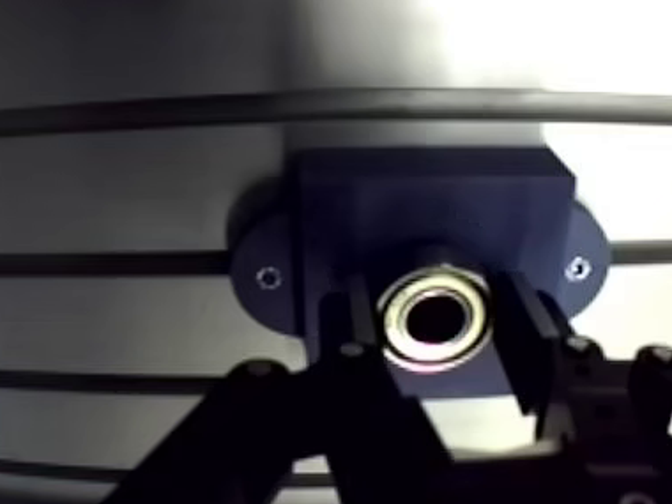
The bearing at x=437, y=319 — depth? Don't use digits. Eighteen centimetres.
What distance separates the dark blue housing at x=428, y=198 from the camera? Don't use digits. Eighteen centimetres.
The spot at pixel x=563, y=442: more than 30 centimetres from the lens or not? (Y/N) N.
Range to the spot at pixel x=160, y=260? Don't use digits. Twenty-two centimetres.
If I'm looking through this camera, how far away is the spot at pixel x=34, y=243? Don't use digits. Twenty-one centimetres.
